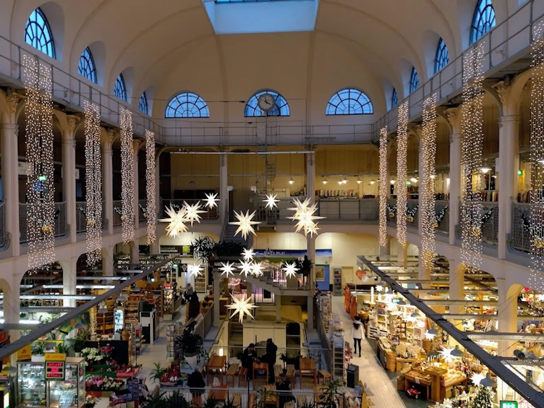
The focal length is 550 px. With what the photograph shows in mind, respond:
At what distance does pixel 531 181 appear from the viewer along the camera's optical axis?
1621 cm

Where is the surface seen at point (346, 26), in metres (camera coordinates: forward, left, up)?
(21.39, -2.85, 6.78)

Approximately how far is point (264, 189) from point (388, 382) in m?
11.9

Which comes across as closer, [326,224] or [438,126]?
[438,126]

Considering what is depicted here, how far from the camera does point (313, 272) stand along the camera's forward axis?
2471 centimetres

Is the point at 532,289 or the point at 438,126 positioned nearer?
the point at 532,289

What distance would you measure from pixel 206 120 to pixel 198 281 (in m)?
7.86

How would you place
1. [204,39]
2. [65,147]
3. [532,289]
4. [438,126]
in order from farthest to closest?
[204,39] > [438,126] > [65,147] > [532,289]

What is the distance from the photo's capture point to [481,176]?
2116cm

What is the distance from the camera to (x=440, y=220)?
16.0 metres

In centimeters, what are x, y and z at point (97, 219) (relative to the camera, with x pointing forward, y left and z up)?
(1696, 544, -47)

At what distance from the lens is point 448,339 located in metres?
15.5

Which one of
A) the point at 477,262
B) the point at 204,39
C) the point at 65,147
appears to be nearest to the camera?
the point at 477,262

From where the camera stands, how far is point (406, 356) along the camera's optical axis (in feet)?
51.5

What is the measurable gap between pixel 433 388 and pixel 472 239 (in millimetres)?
3599

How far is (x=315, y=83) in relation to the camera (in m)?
25.6

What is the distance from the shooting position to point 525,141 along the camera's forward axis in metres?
18.1

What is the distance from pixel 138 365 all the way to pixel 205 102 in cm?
1431

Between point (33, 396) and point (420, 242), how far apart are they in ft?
36.3

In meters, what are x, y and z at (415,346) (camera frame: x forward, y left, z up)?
(15.95, -4.03, -4.04)

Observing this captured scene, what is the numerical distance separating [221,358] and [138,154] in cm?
1508

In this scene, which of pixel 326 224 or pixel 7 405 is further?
pixel 326 224

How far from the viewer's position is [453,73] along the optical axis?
1533 centimetres
